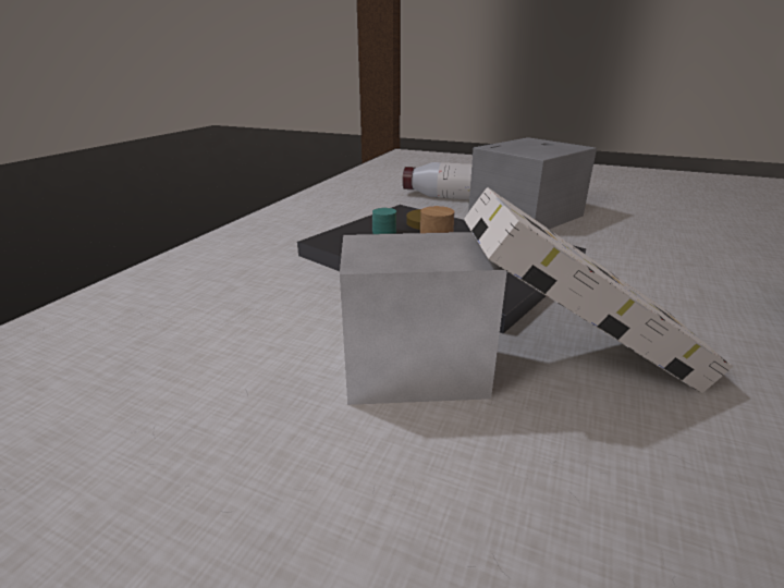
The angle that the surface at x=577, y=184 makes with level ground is 90 degrees.
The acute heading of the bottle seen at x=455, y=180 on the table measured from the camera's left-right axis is 15 degrees.
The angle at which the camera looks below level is 28 degrees.
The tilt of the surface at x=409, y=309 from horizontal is 90 degrees.
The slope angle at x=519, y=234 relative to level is 90 degrees.
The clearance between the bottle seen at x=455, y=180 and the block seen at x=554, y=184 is 0.3 inches.
